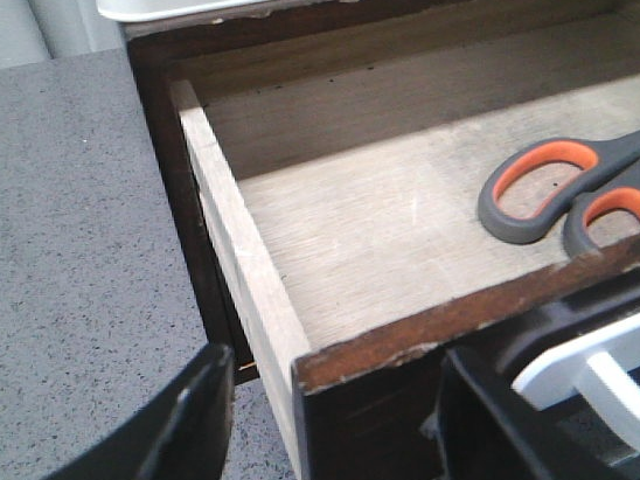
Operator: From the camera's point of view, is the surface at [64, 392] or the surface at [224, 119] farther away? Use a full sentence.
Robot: In this photo, of the surface at [224, 119] and the surface at [64, 392], the more distant one is the surface at [64, 392].
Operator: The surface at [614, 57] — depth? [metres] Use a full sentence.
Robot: The distance from the camera to the surface at [614, 57] is 0.339 meters.
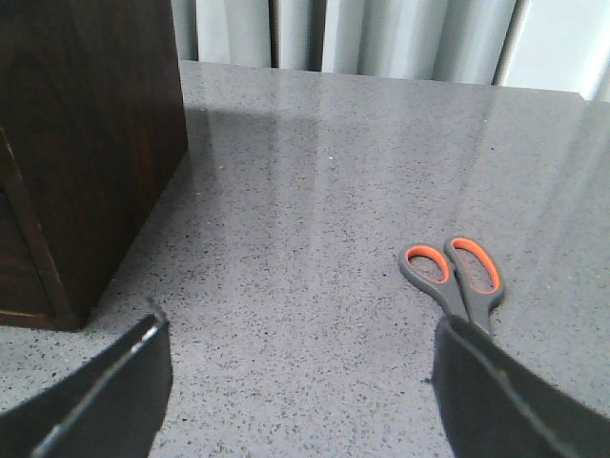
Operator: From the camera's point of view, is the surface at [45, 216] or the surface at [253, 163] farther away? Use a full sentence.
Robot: In this photo, of the surface at [253, 163] and the surface at [45, 216], the more distant one is the surface at [253, 163].
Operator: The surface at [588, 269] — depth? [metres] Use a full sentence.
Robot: The distance from the camera to the surface at [588, 269] is 0.391 meters.
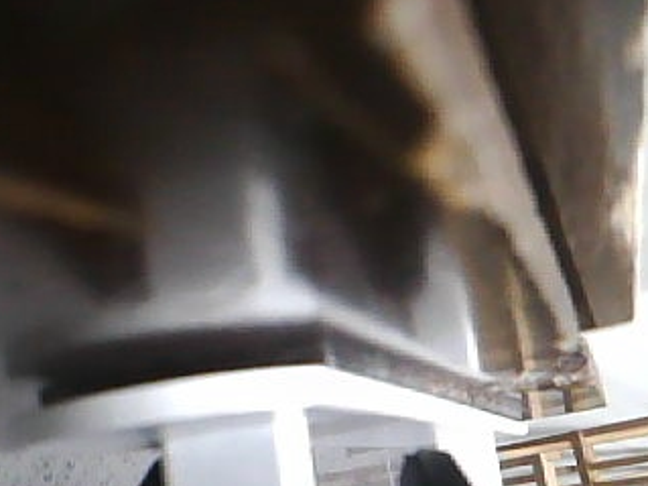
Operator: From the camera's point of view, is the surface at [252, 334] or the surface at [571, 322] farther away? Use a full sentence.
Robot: In this photo, of the surface at [571, 322] and the surface at [252, 334], the more distant one is the surface at [571, 322].
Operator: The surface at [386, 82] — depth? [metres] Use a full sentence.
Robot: The distance from the camera to the surface at [386, 82] is 0.055 meters.
